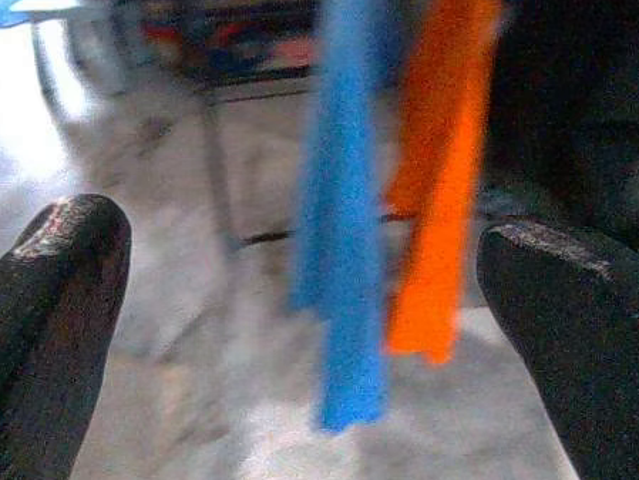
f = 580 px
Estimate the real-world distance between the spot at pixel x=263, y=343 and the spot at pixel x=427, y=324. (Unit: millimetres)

417 mm

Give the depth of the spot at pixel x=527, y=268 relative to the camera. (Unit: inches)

4 in

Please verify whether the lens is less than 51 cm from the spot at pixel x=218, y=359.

No

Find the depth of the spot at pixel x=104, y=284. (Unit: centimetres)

8 cm

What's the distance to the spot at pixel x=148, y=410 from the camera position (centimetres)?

95 cm

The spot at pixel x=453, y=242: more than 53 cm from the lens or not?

Yes

